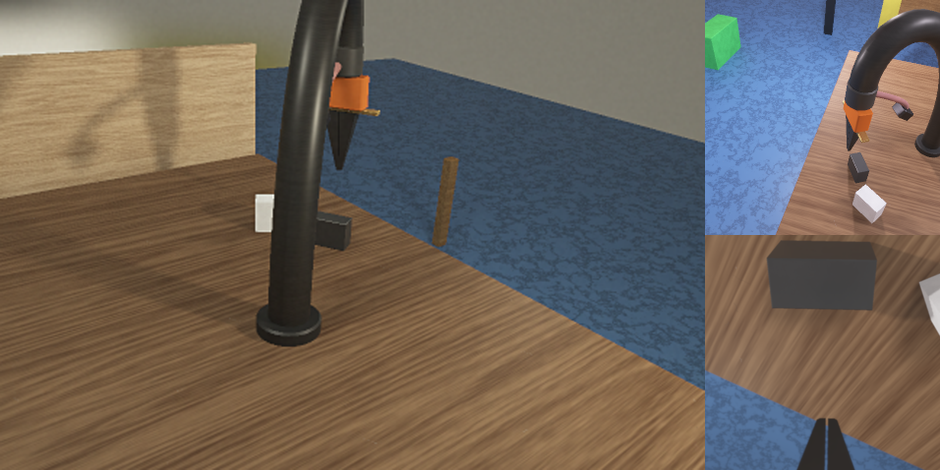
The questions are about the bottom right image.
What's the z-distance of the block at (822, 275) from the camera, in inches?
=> about 7 inches
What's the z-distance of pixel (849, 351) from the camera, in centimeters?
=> about 27 centimeters
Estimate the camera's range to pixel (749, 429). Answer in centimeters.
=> about 144 centimeters
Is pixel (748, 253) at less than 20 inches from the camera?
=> yes
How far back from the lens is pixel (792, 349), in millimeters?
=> about 272 millimeters
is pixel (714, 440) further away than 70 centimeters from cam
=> yes
